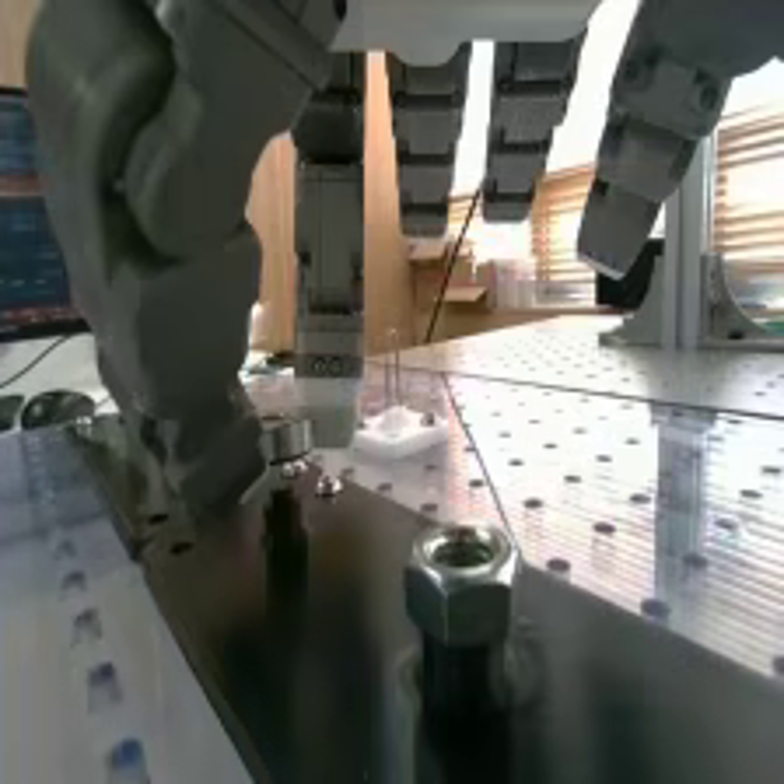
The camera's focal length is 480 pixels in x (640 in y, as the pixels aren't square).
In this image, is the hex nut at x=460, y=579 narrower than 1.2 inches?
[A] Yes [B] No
A
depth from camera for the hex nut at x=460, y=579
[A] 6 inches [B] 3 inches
B
